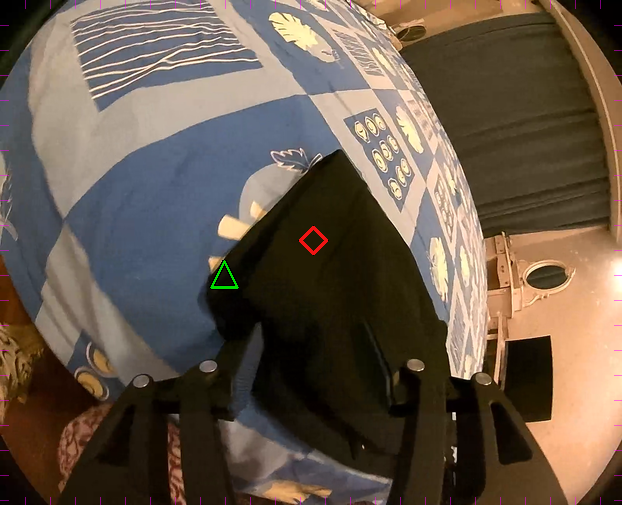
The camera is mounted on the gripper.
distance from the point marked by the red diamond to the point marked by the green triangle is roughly 6.4 centimetres
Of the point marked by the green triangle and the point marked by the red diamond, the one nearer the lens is the point marked by the green triangle.
